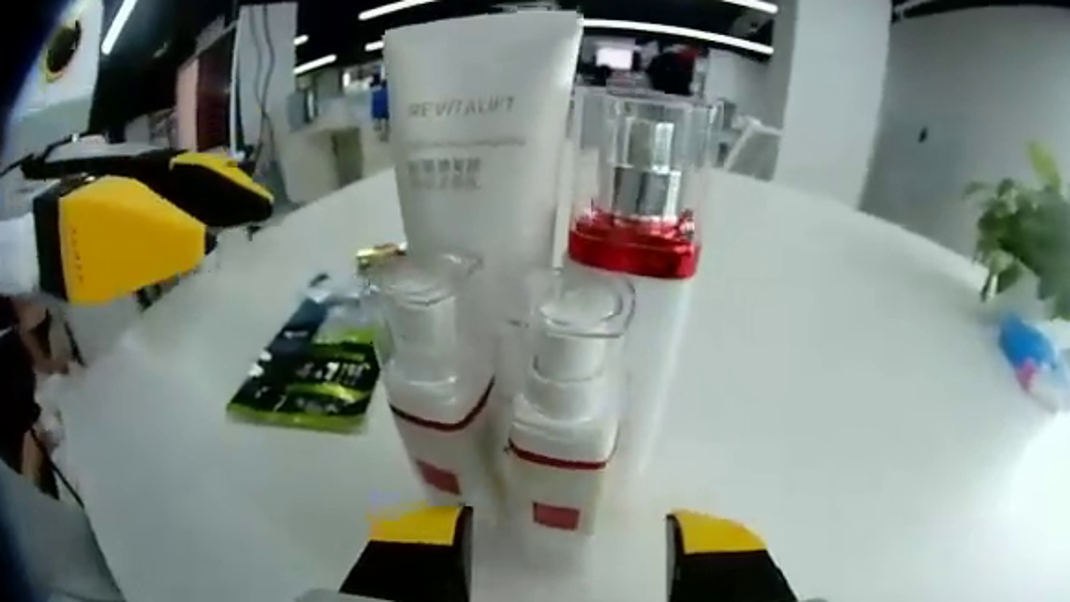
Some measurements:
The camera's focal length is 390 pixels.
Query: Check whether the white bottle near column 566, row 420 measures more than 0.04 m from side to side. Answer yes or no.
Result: no
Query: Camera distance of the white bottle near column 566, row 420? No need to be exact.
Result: 0.09 m
